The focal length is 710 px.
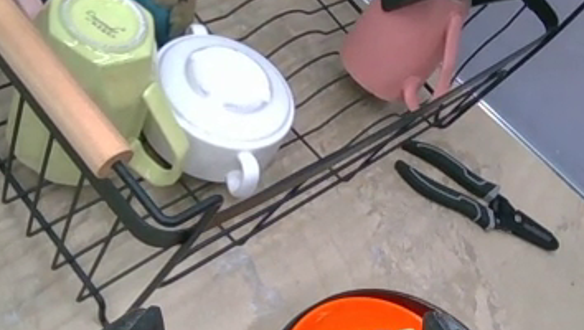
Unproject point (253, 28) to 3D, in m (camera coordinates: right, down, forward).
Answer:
(-0.035, -0.124, 0.664)

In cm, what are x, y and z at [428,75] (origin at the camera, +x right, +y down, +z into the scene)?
(11.5, -7.5, 60.2)

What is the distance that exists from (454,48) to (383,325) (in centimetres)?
23.6

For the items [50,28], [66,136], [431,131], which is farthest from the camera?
[431,131]

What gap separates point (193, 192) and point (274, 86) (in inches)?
3.85

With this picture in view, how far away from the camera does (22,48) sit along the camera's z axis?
0.995 feet

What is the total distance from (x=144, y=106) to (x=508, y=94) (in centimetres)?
48.8

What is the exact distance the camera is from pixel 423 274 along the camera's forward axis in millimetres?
583

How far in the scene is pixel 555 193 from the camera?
712 mm

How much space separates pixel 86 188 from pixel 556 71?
502 millimetres

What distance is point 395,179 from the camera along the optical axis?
632mm

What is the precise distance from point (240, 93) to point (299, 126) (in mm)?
127

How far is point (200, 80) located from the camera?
0.496 metres

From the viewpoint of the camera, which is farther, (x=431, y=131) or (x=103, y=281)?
(x=431, y=131)

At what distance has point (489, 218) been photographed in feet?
2.096

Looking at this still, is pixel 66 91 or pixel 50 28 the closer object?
pixel 66 91

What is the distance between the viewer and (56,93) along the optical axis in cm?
29.8

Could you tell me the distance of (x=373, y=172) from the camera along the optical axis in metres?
0.624

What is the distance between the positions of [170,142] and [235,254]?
11.3 cm

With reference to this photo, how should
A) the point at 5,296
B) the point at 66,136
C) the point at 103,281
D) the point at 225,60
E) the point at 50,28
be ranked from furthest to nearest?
the point at 225,60 > the point at 103,281 > the point at 5,296 > the point at 50,28 > the point at 66,136

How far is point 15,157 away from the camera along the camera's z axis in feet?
1.615

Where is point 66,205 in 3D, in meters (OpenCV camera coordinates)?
(-0.152, 0.028, 0.489)

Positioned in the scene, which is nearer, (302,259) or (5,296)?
(5,296)
